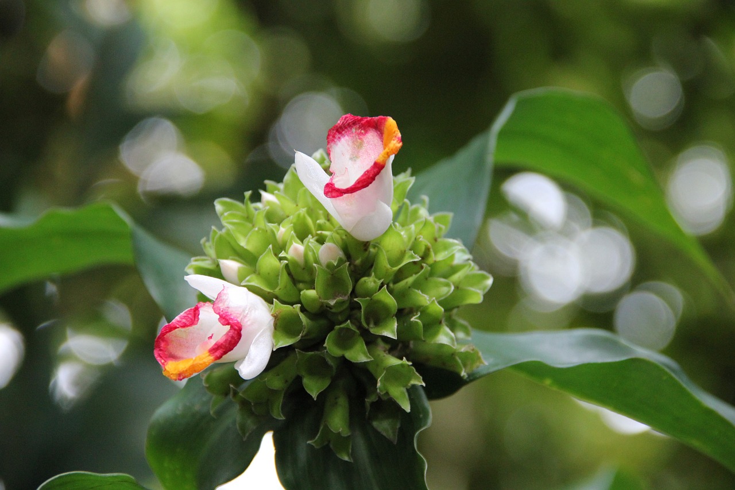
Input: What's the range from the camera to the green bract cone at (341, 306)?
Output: 217 mm.
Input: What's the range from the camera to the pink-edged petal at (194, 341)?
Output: 195 mm.
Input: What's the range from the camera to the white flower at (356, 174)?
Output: 207 mm.
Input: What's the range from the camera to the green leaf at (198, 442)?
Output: 238 mm.
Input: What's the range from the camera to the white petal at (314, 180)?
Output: 204 mm.
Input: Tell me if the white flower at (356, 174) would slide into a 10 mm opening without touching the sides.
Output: No.
